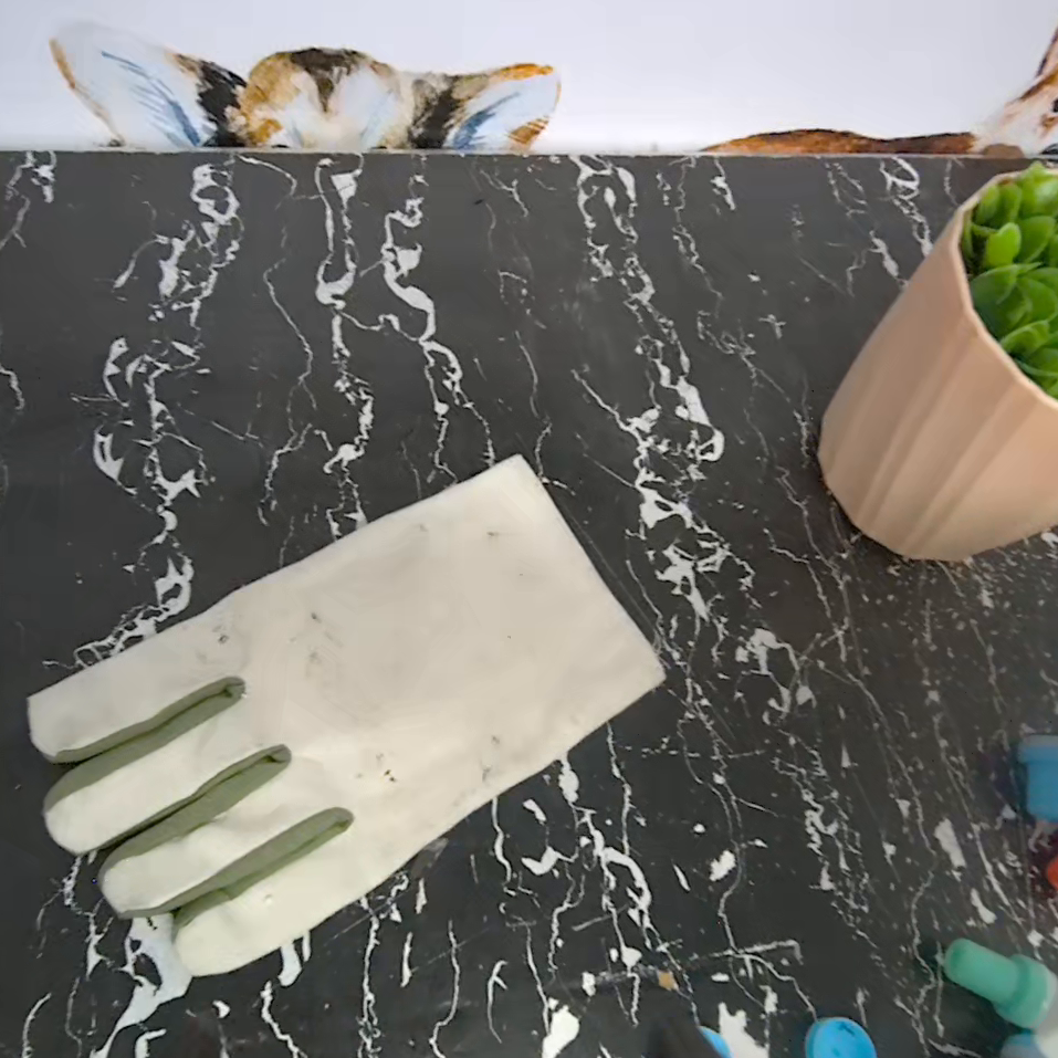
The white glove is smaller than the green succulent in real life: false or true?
false

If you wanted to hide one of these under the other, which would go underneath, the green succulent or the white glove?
the green succulent

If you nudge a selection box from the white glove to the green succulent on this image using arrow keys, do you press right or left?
right

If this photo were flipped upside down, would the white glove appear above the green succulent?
yes

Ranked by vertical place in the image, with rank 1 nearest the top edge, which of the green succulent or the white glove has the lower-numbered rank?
the green succulent

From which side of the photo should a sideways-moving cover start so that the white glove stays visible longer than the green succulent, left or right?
right

